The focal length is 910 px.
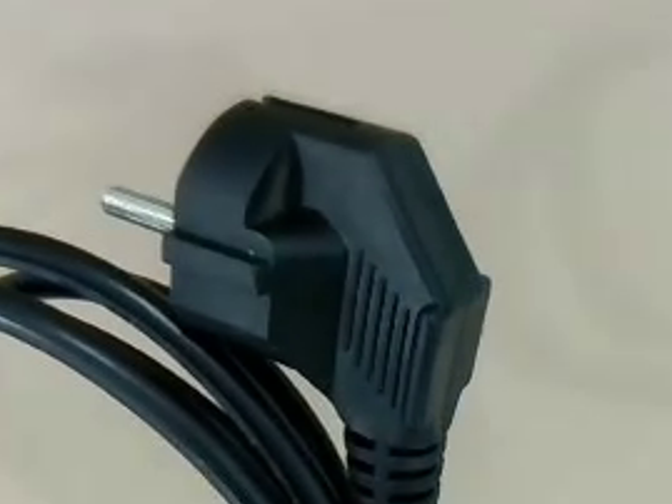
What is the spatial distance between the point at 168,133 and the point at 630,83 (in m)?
0.178

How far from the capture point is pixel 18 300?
0.426 ft

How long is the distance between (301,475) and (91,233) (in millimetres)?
271

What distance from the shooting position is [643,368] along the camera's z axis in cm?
33.0

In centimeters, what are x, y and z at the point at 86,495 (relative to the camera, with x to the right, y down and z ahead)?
(-11.6, 10.9, 39.7)

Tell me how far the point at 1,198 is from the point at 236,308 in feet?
0.985

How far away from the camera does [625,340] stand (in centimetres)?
33.0

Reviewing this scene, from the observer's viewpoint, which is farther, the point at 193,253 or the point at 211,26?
the point at 211,26

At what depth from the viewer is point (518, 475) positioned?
1.140 ft

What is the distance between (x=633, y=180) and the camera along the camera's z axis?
1.050ft

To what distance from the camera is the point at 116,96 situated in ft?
1.188

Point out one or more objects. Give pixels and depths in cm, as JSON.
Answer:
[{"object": "chunky plug", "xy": [333, 265], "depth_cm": 11.2}]

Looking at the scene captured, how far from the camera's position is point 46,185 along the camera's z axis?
1.233 ft

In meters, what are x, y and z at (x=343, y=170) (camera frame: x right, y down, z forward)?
(0.001, -0.010, 0.109)

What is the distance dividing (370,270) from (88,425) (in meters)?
0.311

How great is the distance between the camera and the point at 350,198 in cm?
10.9

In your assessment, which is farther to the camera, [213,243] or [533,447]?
[533,447]
